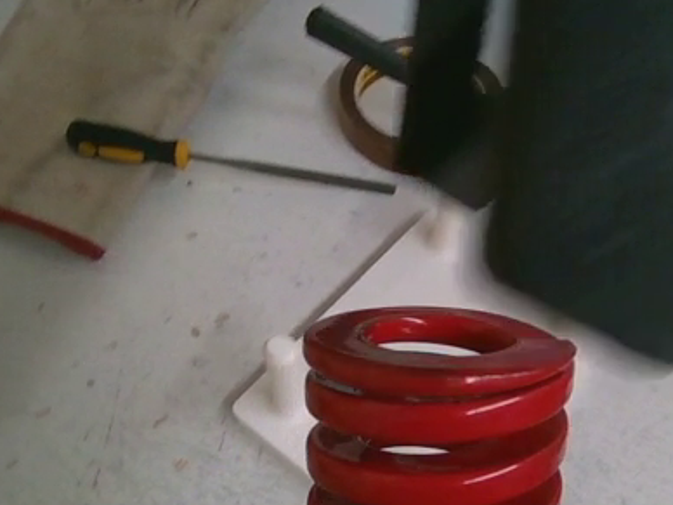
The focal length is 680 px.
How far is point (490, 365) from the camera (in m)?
0.075
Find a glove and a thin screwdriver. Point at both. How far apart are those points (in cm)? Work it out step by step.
Glove: at (117, 33), depth ≈ 41.0 cm
Thin screwdriver: at (101, 141), depth ≈ 35.0 cm
Offset in the image plane ≈ 8.7 cm
Depth offset = 41.0 - 35.0 = 6.0 cm
Straight-line distance = sqrt(offset in the image plane^2 + depth offset^2) = sqrt(8.7^2 + 6.0^2) = 10.6 cm
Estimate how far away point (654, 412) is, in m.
0.351
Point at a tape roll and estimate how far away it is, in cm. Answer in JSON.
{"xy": [363, 136], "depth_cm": 39.9}
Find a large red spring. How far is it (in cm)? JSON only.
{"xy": [437, 450], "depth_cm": 7.5}
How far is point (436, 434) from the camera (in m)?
0.072
